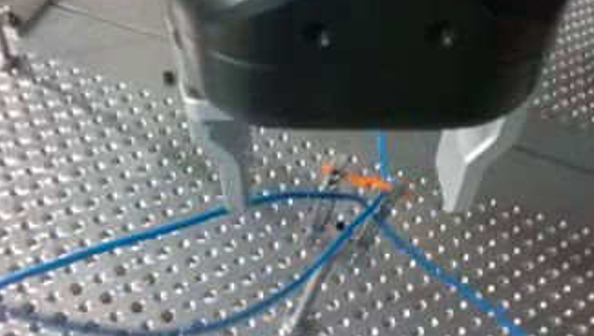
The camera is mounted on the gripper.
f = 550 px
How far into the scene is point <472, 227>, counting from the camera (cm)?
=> 43.7cm
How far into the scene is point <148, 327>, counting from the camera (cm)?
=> 34.9cm
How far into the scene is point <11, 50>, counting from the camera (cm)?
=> 46.3cm
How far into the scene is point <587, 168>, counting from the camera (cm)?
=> 49.9cm
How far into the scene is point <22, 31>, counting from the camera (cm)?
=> 47.7cm
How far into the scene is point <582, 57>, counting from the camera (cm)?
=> 59.9cm
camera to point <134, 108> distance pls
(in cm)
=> 45.0cm
